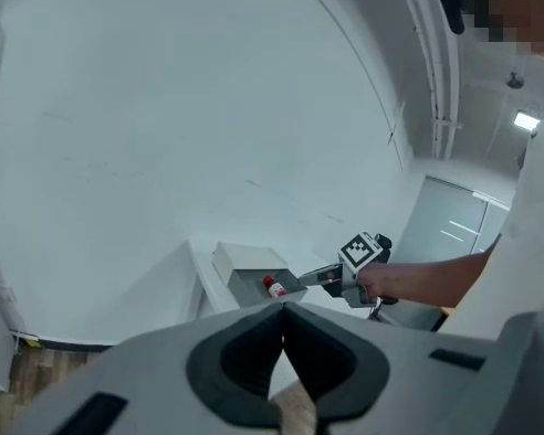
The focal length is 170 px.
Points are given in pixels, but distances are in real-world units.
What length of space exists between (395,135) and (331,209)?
1.201m

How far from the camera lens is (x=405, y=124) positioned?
1.472 meters

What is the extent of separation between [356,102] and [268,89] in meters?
0.686

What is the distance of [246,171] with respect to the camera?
26.55 inches

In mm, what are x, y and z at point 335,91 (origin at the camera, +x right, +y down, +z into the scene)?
(346, -715, 773)

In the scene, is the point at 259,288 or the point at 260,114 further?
the point at 260,114

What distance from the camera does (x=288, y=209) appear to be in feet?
2.894

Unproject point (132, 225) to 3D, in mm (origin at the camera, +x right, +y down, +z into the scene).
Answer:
(-484, 25, 486)

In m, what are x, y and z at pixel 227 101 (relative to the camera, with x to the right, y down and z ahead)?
(-0.164, -0.420, 0.526)

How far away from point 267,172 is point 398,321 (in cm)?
286.9

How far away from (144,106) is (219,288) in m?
0.587

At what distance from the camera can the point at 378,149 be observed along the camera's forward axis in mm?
1256

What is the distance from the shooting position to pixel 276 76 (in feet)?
1.908

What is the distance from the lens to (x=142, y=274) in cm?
55.6

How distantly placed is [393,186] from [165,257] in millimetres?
2311

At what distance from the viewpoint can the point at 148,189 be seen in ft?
1.594

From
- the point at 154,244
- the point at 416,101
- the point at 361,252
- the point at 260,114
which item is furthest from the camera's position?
the point at 416,101

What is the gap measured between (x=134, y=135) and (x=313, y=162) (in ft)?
2.613

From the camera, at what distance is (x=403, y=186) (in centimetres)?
206.6

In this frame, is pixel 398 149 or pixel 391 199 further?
pixel 391 199

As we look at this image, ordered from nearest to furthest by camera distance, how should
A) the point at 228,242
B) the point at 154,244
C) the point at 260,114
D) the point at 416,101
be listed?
1. the point at 154,244
2. the point at 260,114
3. the point at 228,242
4. the point at 416,101

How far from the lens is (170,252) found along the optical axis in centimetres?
60.5

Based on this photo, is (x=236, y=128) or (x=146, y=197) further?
(x=236, y=128)
